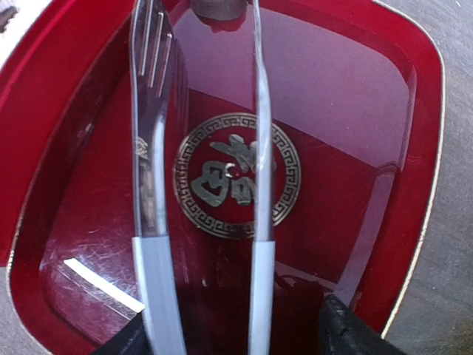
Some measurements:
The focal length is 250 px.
**Question:** Operator check: the red tray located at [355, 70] left or right of TCP?
**Answer:** Hmm, right.

**Question:** what depth is the red tray at
**Answer:** Its depth is about 11.7cm.

